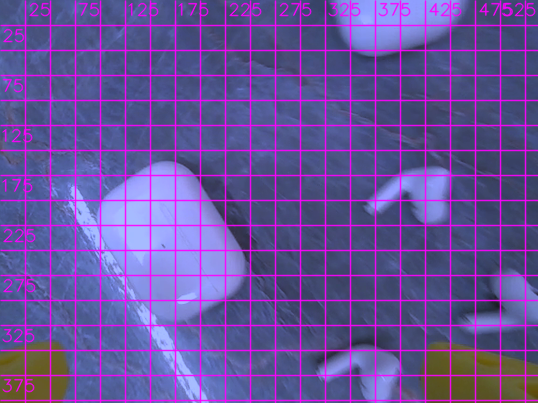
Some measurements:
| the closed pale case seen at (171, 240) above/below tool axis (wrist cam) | 0.5 cm up |
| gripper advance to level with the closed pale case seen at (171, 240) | 5.5 cm |
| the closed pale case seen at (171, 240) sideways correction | 2.7 cm left |
